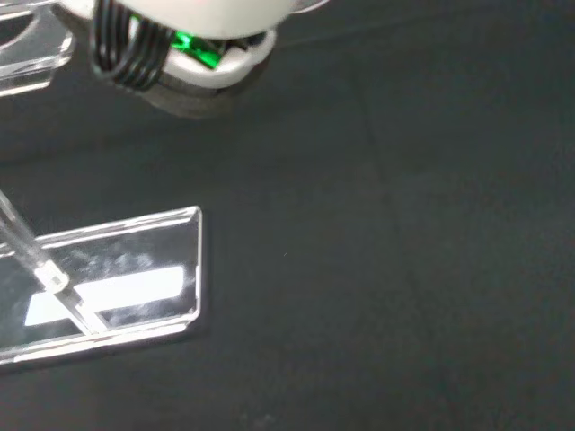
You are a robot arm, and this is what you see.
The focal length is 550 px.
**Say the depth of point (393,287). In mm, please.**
346mm

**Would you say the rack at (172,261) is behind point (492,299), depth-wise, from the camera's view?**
Yes

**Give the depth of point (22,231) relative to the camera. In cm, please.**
34.7cm

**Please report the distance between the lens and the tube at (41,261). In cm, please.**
36.7cm

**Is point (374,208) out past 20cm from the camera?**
Yes

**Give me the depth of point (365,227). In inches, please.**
15.0in

